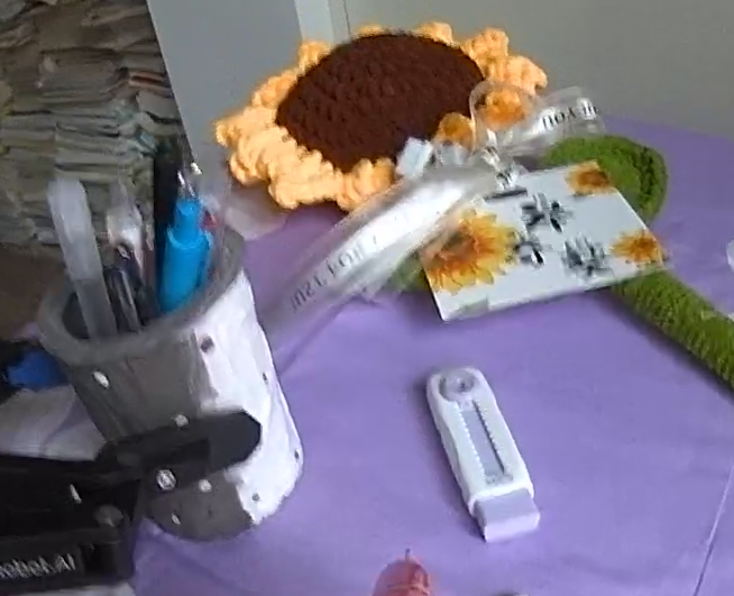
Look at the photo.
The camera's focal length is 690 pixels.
(1) Estimate the distance from the camera to the tabletop at column 696, row 547. (in centimeters) Round it. Write numbers in words.
Solution: twenty-one centimetres
(2) When you look at this photo, can you tell me which of the two, pixel column 660, row 33 or pixel column 627, row 192, is positioned farther away from the camera that took it?
Solution: pixel column 660, row 33
(3) Which one is farther, camera-wise: pixel column 498, row 44 or pixel column 440, row 399?
Solution: pixel column 498, row 44
(4) I want to know how far pixel column 505, row 250 is from the camera. (in centimeters) Round it. Write numbers in words.
Solution: thirty-two centimetres
(5) How far away from the viewer does pixel column 511, row 577 sit (centimeters)? Round it. Write numbers in words.
Solution: twenty-two centimetres
(6) Tell me the distance between the camera and pixel column 510, row 449. (in centimeters) Round it. Write numbers in words.
Solution: twenty-four centimetres
